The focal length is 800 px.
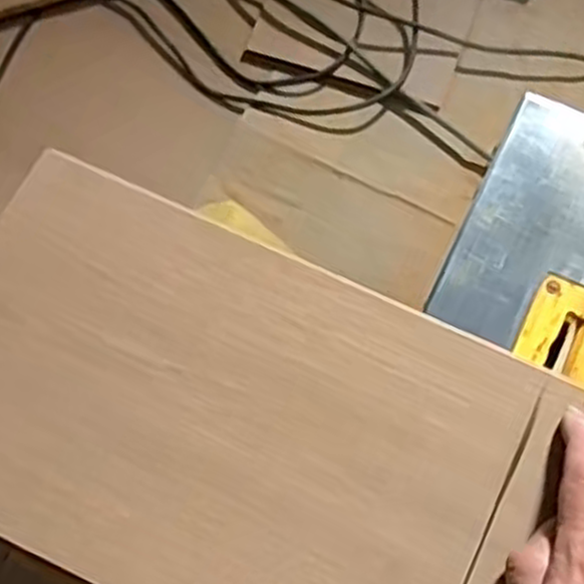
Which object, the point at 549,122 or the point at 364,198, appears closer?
the point at 549,122

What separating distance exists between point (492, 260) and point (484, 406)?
0.311 feet

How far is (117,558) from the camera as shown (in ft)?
1.371

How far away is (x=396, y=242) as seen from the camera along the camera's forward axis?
812 mm

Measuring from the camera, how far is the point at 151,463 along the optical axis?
433 millimetres

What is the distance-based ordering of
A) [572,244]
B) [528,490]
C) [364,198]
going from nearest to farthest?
[528,490] < [572,244] < [364,198]

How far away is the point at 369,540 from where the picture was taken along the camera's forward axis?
41.3 centimetres

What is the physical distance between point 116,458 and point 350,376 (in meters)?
0.132

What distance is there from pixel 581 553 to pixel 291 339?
0.188 metres

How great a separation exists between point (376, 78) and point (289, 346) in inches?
18.91

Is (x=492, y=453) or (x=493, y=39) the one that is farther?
(x=493, y=39)

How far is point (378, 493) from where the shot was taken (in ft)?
1.377

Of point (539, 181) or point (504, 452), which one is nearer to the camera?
point (504, 452)

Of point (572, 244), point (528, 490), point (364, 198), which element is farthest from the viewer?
point (364, 198)

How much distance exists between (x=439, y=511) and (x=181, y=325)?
0.174 metres

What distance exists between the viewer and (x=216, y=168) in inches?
32.61

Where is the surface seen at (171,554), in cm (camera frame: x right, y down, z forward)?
(-6.1, 13.5, 41.6)

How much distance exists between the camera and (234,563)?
413 mm

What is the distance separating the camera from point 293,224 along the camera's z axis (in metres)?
0.822

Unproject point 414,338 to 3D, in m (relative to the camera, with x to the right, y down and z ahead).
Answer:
(0.069, 0.026, 0.442)

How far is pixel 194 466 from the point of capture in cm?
43.2

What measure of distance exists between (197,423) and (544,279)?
8.57 inches

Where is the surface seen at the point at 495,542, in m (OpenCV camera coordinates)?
(0.106, 0.130, 0.404)
